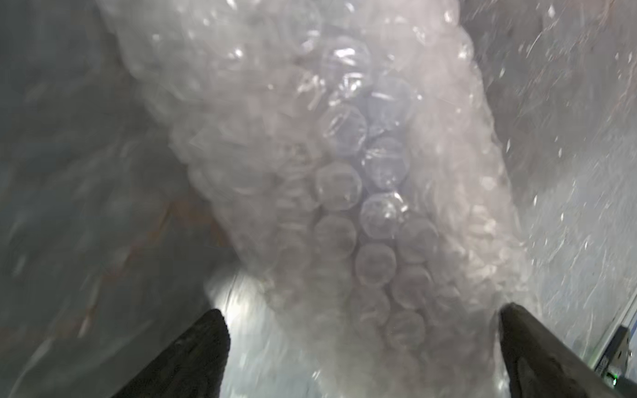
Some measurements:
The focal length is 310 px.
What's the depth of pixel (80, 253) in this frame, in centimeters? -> 9.2
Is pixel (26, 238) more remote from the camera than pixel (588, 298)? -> no
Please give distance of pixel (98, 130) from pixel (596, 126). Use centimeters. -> 37.2
